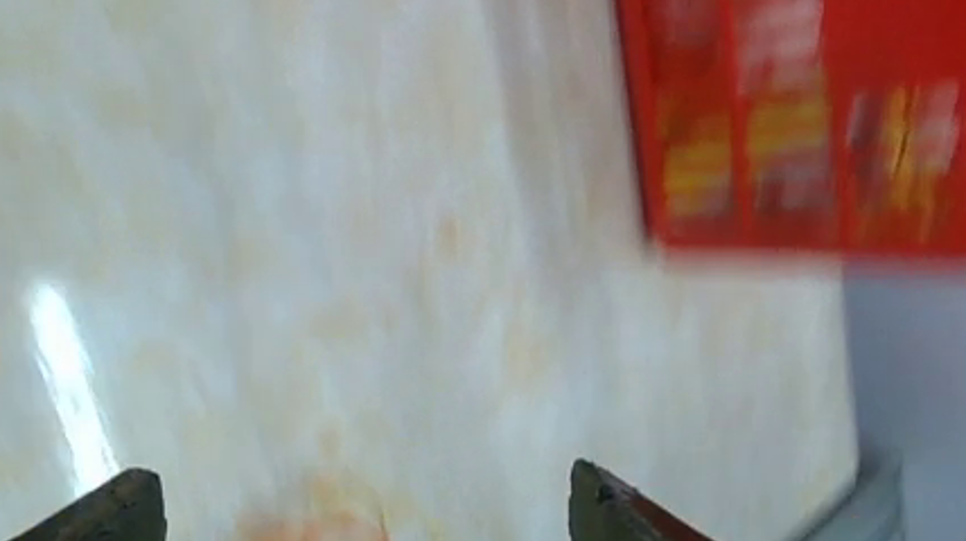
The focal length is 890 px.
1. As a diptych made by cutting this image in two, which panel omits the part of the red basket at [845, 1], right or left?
left
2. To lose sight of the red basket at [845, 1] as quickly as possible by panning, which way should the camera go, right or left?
left
